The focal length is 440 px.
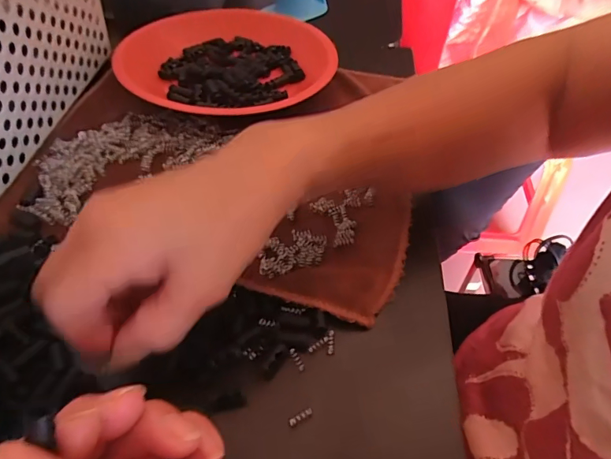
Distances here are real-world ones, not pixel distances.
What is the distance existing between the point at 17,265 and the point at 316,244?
18.7 cm

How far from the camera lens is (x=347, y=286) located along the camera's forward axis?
0.905 feet

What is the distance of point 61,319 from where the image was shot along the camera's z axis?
0.628ft

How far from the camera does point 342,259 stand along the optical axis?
294mm

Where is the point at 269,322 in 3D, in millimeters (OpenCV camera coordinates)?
(-21, 56, 262)

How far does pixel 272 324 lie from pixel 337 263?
61mm

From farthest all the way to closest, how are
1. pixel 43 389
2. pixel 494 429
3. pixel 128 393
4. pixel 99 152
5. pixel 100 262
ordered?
pixel 99 152
pixel 494 429
pixel 43 389
pixel 100 262
pixel 128 393

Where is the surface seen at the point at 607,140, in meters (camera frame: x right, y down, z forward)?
(0.197, -0.058, 0.286)

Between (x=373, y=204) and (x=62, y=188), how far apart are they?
226 millimetres

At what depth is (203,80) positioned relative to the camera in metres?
0.399

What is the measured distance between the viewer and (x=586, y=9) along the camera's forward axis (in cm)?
68.7

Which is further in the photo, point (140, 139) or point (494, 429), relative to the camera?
point (140, 139)

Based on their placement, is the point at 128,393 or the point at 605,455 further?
the point at 605,455

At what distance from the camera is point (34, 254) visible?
288 millimetres

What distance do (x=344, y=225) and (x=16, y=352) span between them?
0.685 ft

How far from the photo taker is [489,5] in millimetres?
691

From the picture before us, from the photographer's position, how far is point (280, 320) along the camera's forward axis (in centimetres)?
26.3

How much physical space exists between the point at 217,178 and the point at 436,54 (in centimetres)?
63.3

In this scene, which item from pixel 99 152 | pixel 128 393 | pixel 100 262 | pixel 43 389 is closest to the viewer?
pixel 128 393

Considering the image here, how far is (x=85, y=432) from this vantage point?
0.145 m

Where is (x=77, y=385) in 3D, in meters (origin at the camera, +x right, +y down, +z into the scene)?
(-0.119, 0.082, 0.233)

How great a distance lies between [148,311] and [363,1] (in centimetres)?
82.2

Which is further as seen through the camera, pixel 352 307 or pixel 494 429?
pixel 494 429
